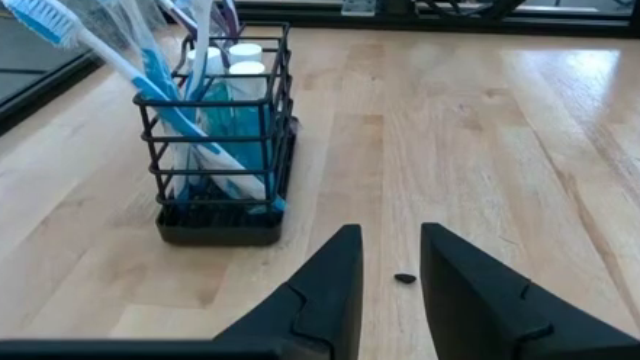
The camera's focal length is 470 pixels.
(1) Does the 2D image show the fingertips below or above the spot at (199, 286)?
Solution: above
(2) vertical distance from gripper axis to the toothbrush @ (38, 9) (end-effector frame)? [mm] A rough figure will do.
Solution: up by 46 mm
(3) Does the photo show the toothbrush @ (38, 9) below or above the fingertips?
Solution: above
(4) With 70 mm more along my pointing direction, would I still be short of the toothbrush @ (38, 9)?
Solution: yes
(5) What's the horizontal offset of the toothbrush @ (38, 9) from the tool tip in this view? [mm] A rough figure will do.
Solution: left by 154 mm
